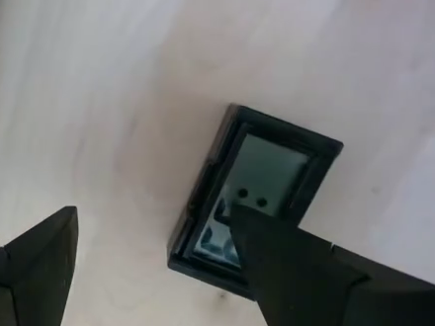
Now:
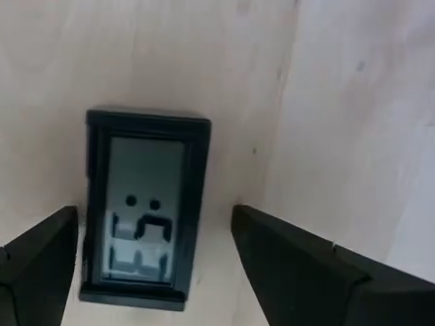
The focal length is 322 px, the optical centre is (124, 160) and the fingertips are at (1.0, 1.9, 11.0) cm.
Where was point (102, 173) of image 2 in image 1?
[230, 161]
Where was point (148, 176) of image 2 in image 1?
[264, 176]
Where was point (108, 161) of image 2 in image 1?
[237, 152]
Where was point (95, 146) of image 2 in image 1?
[233, 136]
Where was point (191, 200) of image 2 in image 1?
[294, 208]
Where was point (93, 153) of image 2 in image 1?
[229, 141]
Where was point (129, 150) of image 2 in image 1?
[256, 149]
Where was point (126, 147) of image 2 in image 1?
[254, 145]
